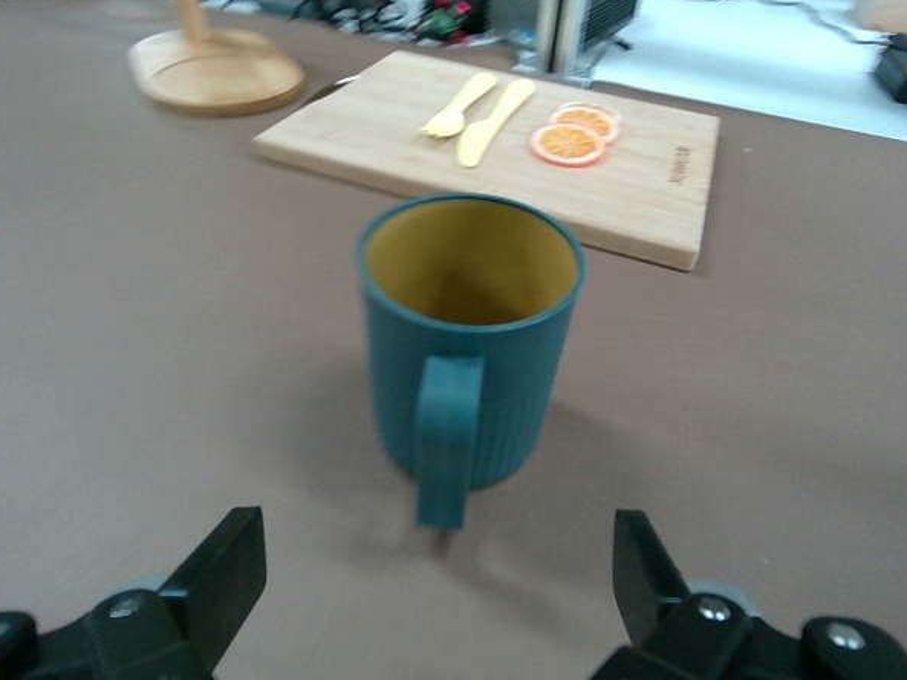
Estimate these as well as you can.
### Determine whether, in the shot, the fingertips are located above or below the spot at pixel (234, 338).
The fingertips appear below the spot at pixel (234, 338) in the shot.

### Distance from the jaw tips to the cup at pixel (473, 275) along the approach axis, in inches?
4.4 in or so.

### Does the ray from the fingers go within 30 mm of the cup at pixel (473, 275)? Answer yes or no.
No

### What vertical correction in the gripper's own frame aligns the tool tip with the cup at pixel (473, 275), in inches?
It's 2.9 in up in the gripper's frame.

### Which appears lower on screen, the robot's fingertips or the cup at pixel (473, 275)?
The robot's fingertips are lower in the image.

